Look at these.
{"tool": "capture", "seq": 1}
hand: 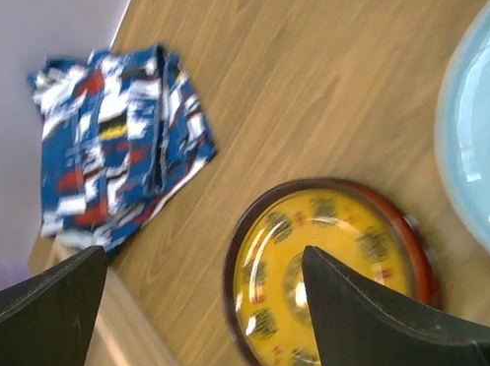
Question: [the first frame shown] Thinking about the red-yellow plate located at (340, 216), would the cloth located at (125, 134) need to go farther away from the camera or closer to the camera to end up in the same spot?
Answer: Closer

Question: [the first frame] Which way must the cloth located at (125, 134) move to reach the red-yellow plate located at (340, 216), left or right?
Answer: Right

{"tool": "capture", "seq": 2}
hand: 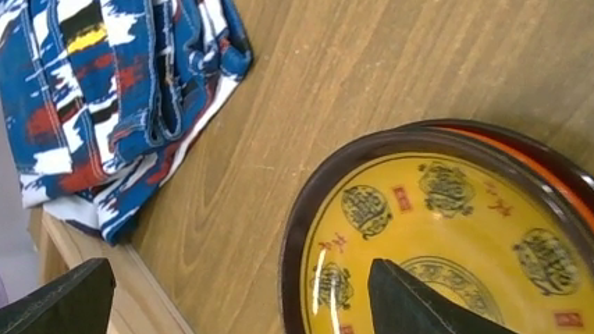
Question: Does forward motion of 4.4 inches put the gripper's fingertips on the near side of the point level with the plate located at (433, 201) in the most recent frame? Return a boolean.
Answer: False

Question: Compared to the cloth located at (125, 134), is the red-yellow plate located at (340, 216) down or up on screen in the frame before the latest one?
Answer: Down

